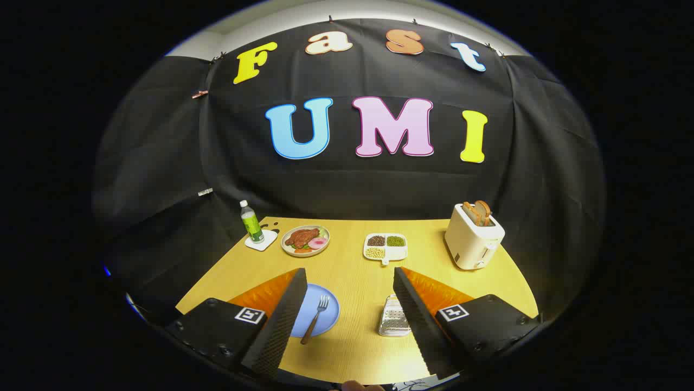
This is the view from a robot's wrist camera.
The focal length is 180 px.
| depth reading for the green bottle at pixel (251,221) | 0.660 metres |
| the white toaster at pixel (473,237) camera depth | 0.406 metres |
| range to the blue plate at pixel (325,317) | 0.351 metres |
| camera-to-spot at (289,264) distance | 0.576 metres |
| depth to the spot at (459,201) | 0.810 metres |
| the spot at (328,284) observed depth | 0.478 metres |
